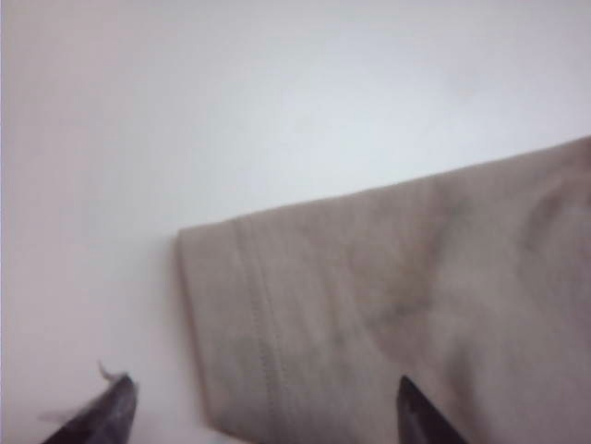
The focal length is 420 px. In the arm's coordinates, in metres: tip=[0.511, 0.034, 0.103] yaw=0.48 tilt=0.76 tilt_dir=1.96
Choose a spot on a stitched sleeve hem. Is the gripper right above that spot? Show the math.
Stitched sleeve hem: pixel (263, 341)
Spot straight below the gripper: (262, 367)
Offset right in the image: about 0.000 m
Offset up in the image: about 0.009 m
Image right, in the arm's axes = (cos(yaw), sin(yaw)) = (cos(0.48), sin(0.48)) = (0.887, 0.462)
Image up, in the arm's axes = (-sin(yaw), cos(yaw)) = (-0.462, 0.887)
Move = offset right * image right + offset up * image up = 0.000 * (0.887, 0.462) + 0.009 * (-0.462, 0.887) = (-0.004, 0.008) m
New position = tip + move = (0.511, 0.034) + (-0.004, 0.008) = (0.507, 0.042) m
Distance to move = sqrt((-0.004)^2 + 0.008^2) = 0.009 m
Lined up (within 0.02 m)? 0.009 < 0.02, so yes
